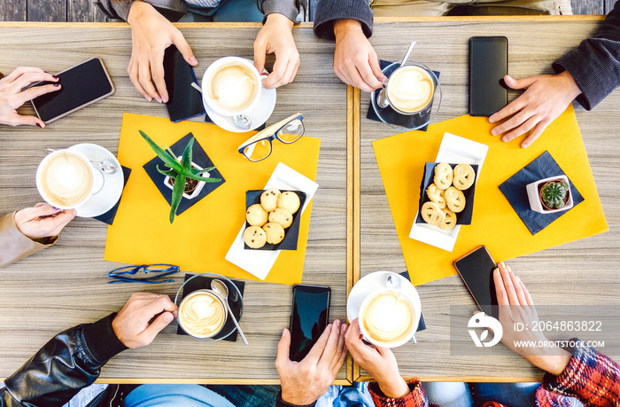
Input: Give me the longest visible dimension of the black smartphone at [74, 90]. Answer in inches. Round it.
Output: 6 inches, roughly.
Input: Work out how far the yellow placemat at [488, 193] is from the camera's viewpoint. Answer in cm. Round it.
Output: The yellow placemat at [488, 193] sits about 83 centimeters away.
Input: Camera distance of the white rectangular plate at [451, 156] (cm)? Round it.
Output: I'd say 83 centimeters.
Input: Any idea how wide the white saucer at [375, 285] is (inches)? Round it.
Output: Looks like 5 inches.
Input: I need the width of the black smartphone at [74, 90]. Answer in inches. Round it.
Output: Roughly 3 inches.
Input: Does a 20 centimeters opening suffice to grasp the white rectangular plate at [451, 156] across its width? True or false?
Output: true
